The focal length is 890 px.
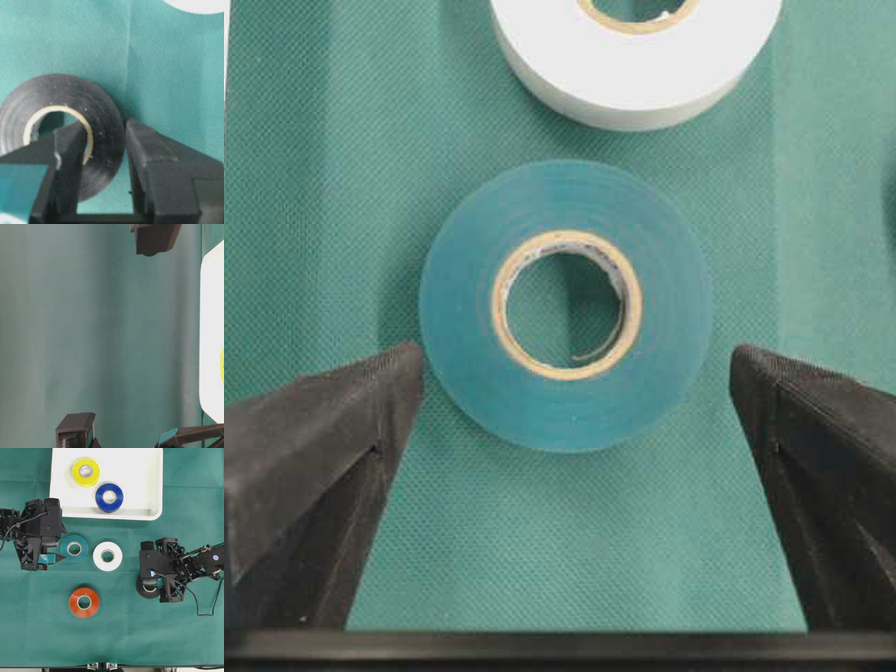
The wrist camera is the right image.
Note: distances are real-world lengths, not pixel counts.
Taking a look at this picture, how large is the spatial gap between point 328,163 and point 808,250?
13.0 cm

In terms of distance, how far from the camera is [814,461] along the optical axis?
0.412 feet

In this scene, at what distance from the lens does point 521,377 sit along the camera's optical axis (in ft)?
0.707

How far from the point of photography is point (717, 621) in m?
0.230

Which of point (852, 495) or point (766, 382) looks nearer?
point (852, 495)

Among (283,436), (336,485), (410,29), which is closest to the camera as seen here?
(283,436)

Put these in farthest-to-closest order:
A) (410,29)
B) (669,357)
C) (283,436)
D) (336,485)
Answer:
(410,29), (669,357), (336,485), (283,436)

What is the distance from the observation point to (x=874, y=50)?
9.63 inches

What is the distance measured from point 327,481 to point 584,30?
5.69 inches

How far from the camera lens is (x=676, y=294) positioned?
21.9 centimetres

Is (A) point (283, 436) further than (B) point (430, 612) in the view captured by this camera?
No

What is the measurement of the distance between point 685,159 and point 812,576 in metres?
0.138

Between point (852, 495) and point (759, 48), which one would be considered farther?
point (759, 48)

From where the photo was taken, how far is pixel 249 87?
235 mm

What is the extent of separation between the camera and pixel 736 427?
0.234 m

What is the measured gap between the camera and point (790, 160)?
24.1 centimetres

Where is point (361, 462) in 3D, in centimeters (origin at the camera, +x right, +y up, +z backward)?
(-3.2, -2.0, -14.2)

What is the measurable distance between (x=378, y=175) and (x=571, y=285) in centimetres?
5.9

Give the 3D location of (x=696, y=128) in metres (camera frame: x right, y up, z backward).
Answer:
(0.037, 0.056, -0.240)

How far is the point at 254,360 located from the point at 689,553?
12.3cm

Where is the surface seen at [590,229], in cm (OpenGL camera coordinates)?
(0.7, 2.6, -22.0)

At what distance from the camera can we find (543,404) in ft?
0.706
